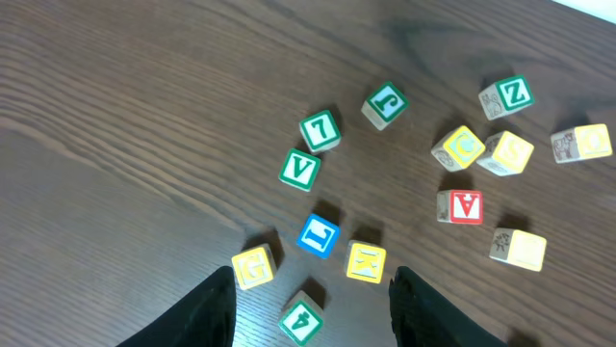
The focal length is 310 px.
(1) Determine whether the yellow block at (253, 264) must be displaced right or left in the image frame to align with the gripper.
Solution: Right.
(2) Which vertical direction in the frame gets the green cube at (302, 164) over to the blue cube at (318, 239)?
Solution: Down.
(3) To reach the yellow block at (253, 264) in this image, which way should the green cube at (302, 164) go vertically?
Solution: Down.
